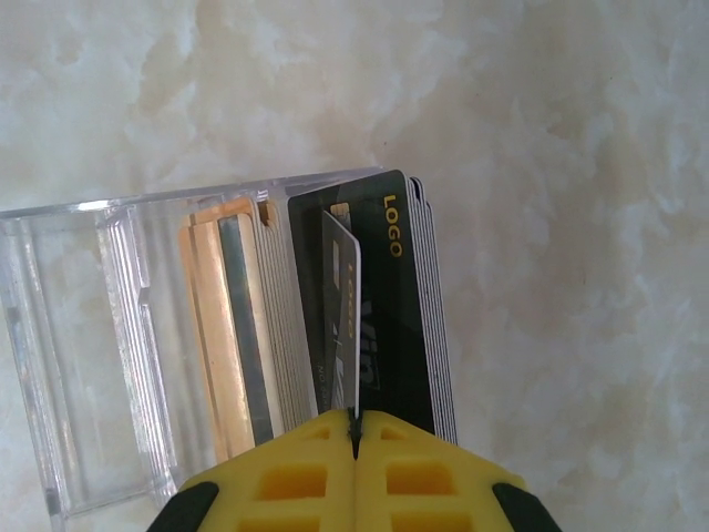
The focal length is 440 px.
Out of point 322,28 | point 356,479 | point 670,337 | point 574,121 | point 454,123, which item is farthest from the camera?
point 670,337

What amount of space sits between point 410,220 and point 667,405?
233mm

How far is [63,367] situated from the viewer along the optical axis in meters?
0.15

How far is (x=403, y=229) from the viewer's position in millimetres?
104

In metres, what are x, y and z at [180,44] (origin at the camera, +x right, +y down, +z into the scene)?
(-0.064, -0.082, 0.157)

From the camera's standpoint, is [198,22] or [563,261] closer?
[198,22]

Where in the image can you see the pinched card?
(345, 311)

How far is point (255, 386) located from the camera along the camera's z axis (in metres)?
0.12

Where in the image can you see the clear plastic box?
[90, 367]

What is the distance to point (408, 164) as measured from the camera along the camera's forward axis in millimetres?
188

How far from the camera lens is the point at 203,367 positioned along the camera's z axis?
0.521ft

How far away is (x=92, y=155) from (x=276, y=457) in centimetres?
13.2

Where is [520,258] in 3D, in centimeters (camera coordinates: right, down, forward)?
(7.9, -0.6, 20.8)

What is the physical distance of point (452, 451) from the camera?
7.3 cm

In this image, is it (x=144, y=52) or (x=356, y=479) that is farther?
(x=144, y=52)

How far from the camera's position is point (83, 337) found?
0.498ft

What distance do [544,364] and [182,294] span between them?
17.2cm

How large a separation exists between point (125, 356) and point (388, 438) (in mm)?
117

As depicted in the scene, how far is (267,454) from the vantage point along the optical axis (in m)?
0.07
